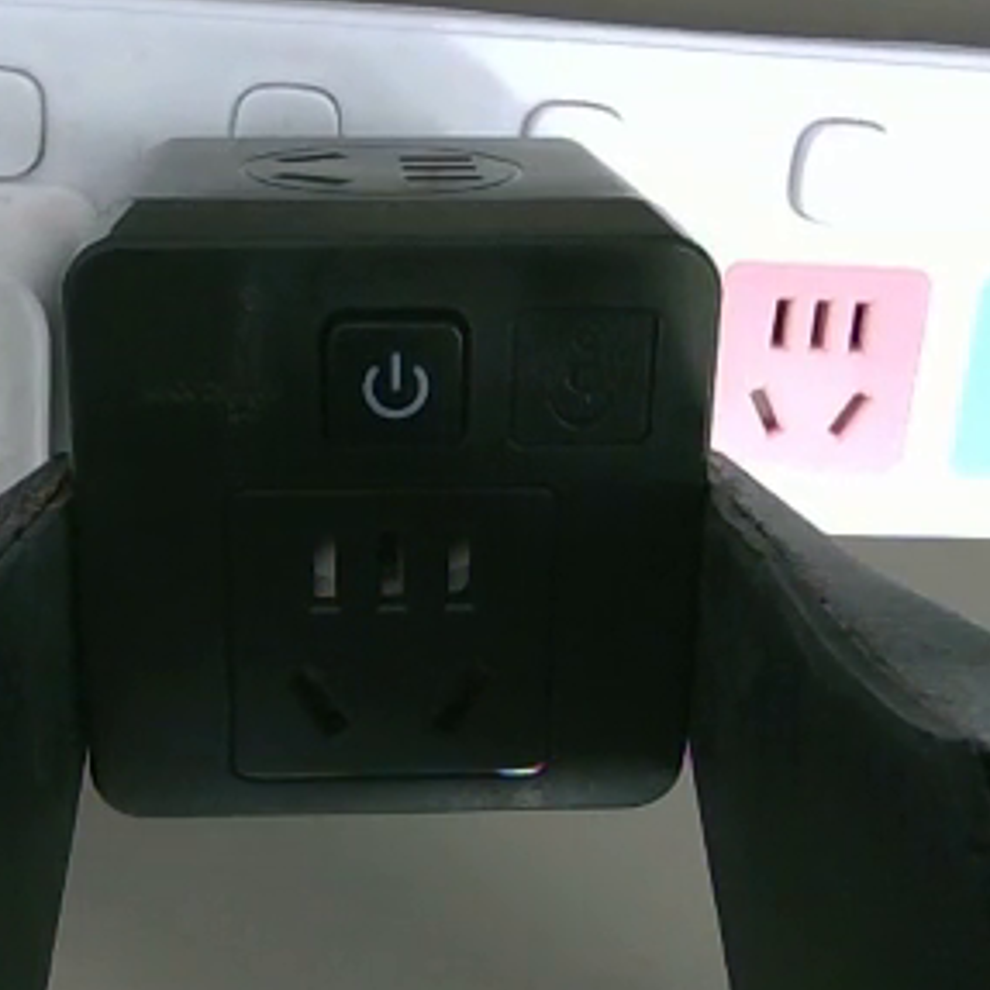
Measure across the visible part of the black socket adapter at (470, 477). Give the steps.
Real size ≈ 5.7 cm
Edge pixels: (77, 477), (705, 477)
Apparent size = 705 - 77 = 628 px
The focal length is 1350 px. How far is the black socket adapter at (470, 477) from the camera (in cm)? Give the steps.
Depth = focal length · real size / apparent size = 1350 · 5.7 / 628 = 12.3 cm
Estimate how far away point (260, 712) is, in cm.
12.6
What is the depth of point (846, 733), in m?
0.087
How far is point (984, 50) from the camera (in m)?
0.229
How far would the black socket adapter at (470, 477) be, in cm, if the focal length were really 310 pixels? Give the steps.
Depth = focal length · real size / apparent size = 310 · 5.7 / 628 = 2.8 cm
